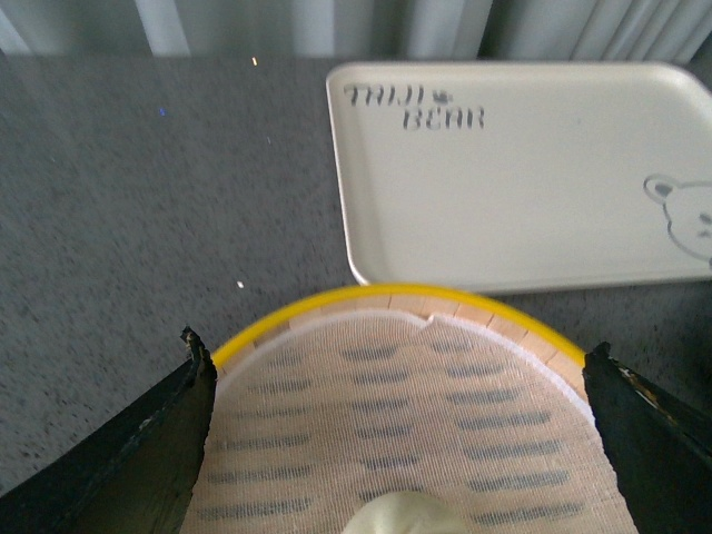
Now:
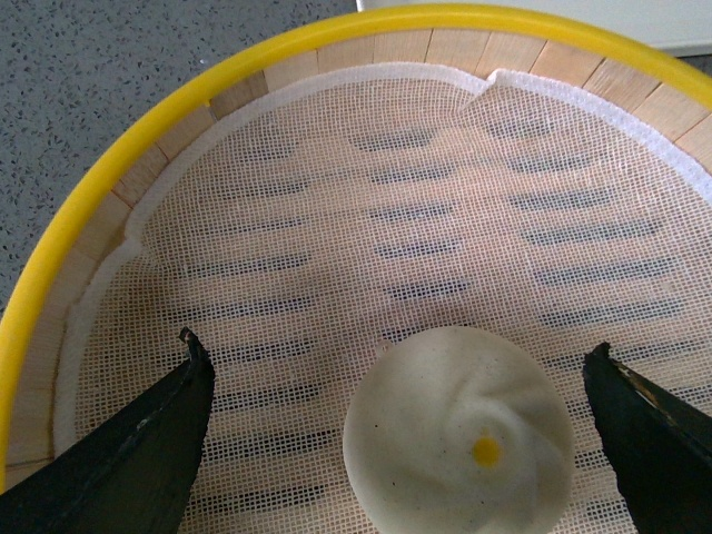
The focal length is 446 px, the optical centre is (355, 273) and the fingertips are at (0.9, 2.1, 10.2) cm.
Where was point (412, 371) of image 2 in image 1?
[374, 523]
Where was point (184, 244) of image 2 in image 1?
[226, 426]
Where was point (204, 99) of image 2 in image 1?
[250, 339]
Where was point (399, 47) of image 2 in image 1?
[372, 302]
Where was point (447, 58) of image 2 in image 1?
[402, 307]
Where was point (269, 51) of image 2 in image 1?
[292, 310]
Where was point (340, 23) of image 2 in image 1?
[335, 294]
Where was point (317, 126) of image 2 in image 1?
[319, 346]
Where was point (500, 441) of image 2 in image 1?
out of view
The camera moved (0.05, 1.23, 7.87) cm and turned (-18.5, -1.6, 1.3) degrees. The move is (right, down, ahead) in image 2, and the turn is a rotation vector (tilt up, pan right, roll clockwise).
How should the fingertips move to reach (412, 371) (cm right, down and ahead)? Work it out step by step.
Match in image 1: (374, 523)
Lens distortion: small
With the camera's turn undone = (374, 523) rotated by (18.5, 1.6, -1.3) degrees = (387, 358)
Parallax in x = 387 - 412 = -25 px
Pixels from centre = 387 - 355 = 32 px
Depth = (focal length * move right - pixels from centre * move ahead) / parallax = (446 * 0.05 - 32 * 7.87) / (-25) = (22.3 - 251.84) / (-25) = -229.54 / (-25) = 9.2 cm
Right of the camera = (x - centre x) * depth / focal length = (412 - 355) * 9.2 / 446 = 1.2 cm
Down from the camera = (y - centre y) * depth / focal length = (371 - 273) * 9.2 / 446 = 2.0 cm
From the fingertips = (right, down, depth) - fingertips = (1.2, 2.0, 9.2) - (0.9, 2.1, 10.2) = (0.3, -0.1, -1.0) cm
If I closed now, would that point be between the fingertips? yes
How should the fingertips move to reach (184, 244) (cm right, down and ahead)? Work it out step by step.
Match in image 1: (226, 426)
Lens distortion: small
With the camera's turn undone = (226, 426) rotated by (18.5, 1.6, -1.3) degrees = (248, 278)
Parallax in x = 248 - 184 = 64 px
Pixels from centre = 248 - 355 = -107 px
Depth = (focal length * move right - pixels from centre * move ahead) / parallax = (446 * 0.05 - (-107) * 7.87) / 64 = (22.3 - (-842.09)) / 64 = 864.39 / 64 = 13.5 cm
Right of the camera = (x - centre x) * depth / focal length = (184 - 355) * 13.5 / 446 = -5.2 cm
Down from the camera = (y - centre y) * depth / focal length = (244 - 273) * 13.5 / 446 = -0.9 cm
From the fingertips = (right, down, depth) - fingertips = (-5.2, -0.9, 13.5) - (0.9, 2.1, 10.2) = (-6.1, -3.0, 3.3) cm
If I closed now, would that point be between the fingertips? no
